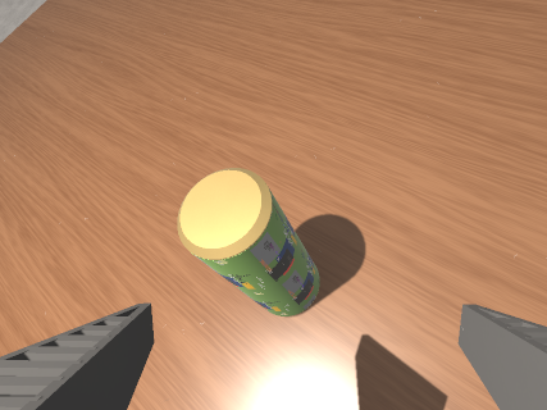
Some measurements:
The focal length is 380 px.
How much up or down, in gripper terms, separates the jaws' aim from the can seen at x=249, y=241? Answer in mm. 5 millimetres up
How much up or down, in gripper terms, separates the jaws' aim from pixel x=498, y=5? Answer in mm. 173 millimetres up
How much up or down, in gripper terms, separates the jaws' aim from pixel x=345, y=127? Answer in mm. 57 millimetres up
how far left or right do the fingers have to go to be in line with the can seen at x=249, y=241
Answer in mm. 21 millimetres to the left
